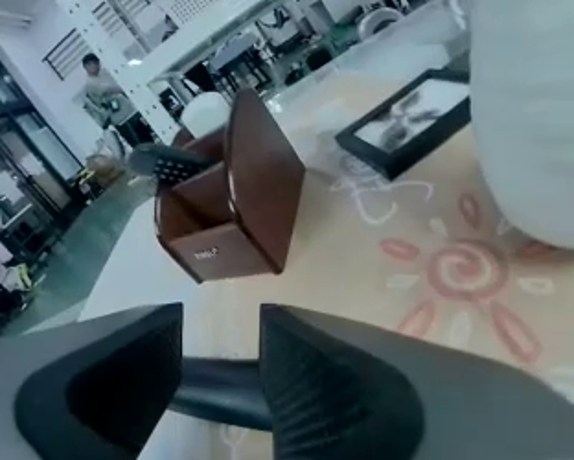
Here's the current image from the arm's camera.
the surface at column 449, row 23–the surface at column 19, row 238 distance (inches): 181
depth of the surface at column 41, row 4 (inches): 118
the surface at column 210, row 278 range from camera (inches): 11
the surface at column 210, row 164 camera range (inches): 10
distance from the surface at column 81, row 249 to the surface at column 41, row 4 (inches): 213
